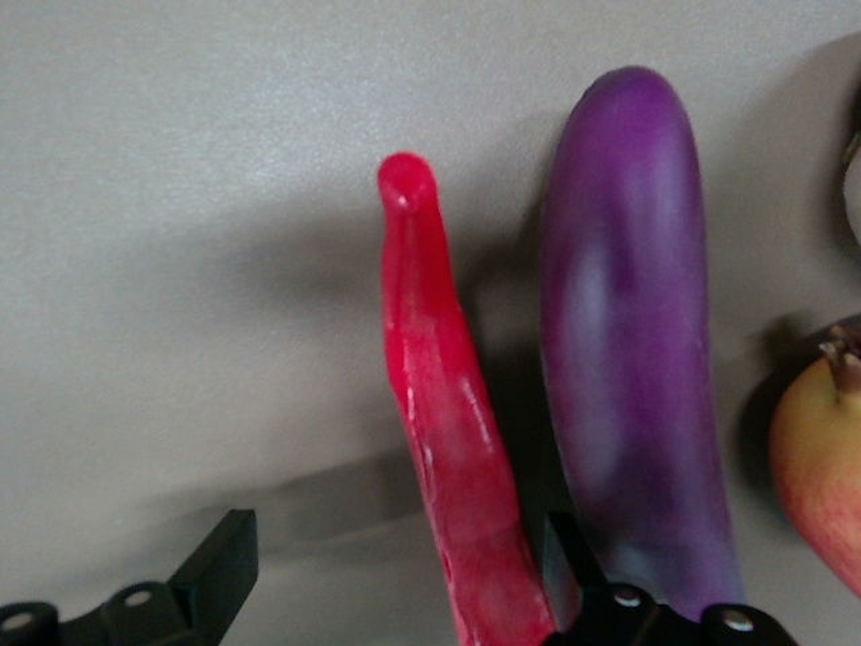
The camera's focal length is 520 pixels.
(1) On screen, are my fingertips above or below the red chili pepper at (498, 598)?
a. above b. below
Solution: a
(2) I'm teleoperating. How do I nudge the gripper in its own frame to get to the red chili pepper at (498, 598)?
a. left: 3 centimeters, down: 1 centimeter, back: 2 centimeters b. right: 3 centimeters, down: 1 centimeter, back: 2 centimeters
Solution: b
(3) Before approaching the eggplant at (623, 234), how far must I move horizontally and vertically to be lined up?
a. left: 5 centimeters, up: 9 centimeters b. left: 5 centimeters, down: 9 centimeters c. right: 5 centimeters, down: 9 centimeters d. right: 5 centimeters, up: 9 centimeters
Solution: d
